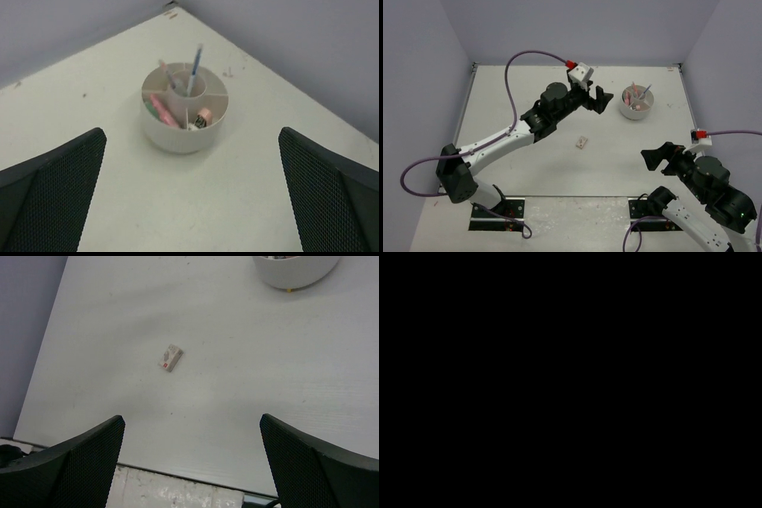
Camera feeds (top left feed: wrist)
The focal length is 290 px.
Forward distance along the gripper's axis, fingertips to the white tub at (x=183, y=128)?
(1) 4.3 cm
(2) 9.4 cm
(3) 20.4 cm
(3) 20.4 cm
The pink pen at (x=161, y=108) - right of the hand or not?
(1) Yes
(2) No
(2) No
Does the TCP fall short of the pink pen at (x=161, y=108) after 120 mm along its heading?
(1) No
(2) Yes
(2) Yes
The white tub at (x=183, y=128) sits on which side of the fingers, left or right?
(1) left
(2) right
(1) left
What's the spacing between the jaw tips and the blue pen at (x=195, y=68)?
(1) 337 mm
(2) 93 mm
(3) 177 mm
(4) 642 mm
(1) 337 mm
